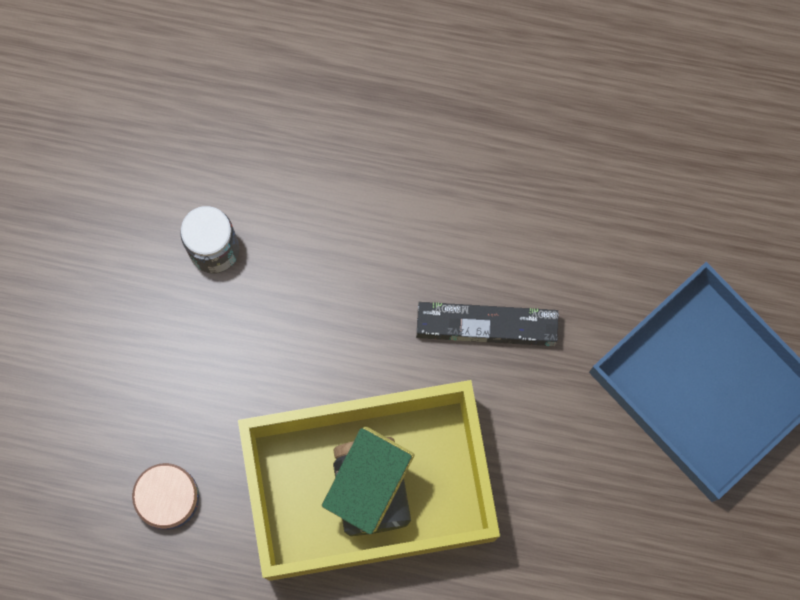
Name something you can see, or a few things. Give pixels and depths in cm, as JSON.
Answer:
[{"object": "sponge", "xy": [368, 480], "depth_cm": 223.7}, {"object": "jar", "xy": [209, 239], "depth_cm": 230.5}]

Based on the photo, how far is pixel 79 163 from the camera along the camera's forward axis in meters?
2.444

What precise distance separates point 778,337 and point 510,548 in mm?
449

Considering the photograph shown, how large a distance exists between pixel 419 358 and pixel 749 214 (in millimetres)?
493

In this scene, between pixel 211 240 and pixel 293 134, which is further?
pixel 293 134

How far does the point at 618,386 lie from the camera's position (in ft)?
7.831

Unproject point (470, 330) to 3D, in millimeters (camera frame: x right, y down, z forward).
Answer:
(93, 40, 2362)

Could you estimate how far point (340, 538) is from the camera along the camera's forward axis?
92.39 inches

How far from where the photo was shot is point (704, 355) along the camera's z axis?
2.396m

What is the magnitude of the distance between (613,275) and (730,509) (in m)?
0.348

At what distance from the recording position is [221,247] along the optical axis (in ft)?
7.560

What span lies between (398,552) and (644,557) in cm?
34.6

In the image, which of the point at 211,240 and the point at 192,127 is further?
the point at 192,127

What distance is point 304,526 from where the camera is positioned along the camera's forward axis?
7.708 feet

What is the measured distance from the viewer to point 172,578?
2.339 meters

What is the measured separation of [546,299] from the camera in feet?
7.913

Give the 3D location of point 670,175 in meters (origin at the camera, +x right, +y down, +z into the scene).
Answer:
(0.371, -0.171, 2.445)
